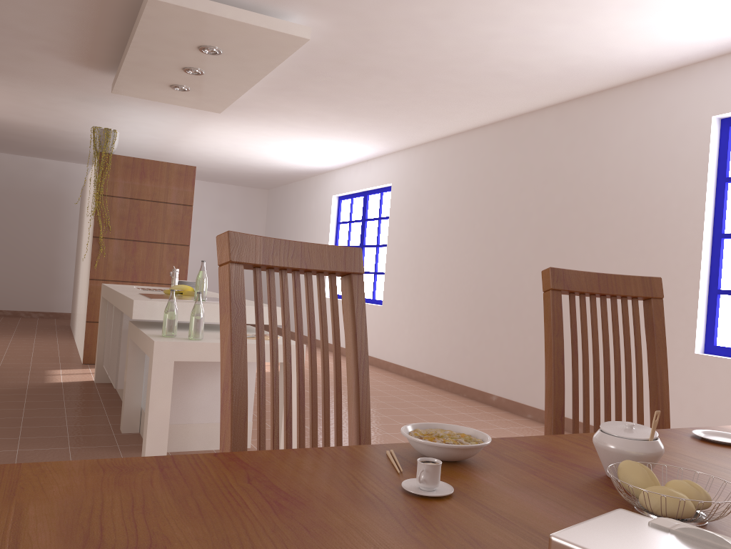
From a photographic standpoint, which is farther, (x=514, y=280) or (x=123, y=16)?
(x=514, y=280)

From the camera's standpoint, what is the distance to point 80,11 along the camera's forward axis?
3885mm

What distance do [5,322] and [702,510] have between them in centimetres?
993

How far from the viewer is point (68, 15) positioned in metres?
3.95

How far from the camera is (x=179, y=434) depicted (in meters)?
3.39

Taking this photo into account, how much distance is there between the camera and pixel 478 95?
4938 millimetres

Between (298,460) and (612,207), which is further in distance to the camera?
(612,207)

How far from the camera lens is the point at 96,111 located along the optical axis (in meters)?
6.49

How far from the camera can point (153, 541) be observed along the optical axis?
0.59 meters

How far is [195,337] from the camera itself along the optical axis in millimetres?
3020

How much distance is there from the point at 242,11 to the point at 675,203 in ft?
9.41

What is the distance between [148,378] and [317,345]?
608cm

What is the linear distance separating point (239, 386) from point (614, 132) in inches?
162

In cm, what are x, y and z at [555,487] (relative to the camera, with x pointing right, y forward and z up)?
(25, 84, -28)

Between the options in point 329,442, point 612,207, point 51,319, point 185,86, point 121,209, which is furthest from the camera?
point 51,319

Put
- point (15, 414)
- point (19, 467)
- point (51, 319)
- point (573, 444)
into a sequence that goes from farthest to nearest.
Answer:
point (51, 319), point (15, 414), point (573, 444), point (19, 467)

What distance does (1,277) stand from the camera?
9728 millimetres

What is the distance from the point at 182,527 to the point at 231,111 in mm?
5804

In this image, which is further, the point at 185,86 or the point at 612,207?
the point at 185,86

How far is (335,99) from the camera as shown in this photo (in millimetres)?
5368

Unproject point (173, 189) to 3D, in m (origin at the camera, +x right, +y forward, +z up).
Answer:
(-1.90, 6.27, 0.85)

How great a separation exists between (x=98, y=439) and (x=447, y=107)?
367 cm

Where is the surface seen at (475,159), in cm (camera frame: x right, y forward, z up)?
(103, 595, 108)
